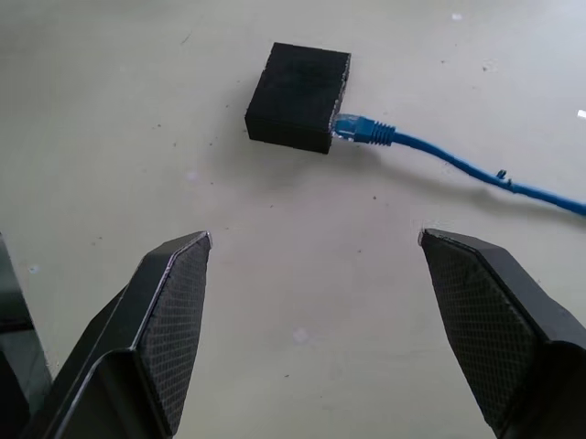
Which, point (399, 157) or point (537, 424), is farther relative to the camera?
point (399, 157)

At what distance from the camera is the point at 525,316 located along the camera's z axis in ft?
0.201

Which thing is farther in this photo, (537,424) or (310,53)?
(310,53)

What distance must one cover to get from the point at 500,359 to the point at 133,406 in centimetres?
6.6

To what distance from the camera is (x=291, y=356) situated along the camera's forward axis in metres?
0.147

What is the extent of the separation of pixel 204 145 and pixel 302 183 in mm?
60

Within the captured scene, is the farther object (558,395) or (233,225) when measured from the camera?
(233,225)

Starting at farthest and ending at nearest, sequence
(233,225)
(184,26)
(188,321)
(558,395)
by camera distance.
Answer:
(184,26) → (233,225) → (188,321) → (558,395)

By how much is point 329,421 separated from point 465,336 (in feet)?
0.240

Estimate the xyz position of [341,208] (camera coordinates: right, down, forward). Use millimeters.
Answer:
(27, -6, 184)

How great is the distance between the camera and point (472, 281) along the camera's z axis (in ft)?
0.248

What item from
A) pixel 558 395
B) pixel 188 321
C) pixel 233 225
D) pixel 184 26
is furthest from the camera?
pixel 184 26

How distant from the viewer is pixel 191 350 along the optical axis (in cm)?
8.1

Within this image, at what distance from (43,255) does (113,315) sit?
0.151 metres

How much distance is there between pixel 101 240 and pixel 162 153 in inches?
2.24

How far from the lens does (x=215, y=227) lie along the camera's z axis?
0.182 meters

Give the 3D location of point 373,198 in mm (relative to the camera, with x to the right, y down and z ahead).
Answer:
(43, -11, 185)

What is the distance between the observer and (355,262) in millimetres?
168

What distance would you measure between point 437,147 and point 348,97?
60mm

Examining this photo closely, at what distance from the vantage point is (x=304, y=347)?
0.148m

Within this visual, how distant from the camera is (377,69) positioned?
21.9 centimetres

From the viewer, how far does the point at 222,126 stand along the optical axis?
0.207 meters

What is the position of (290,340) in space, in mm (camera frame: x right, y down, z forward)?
(1, 51, 150)
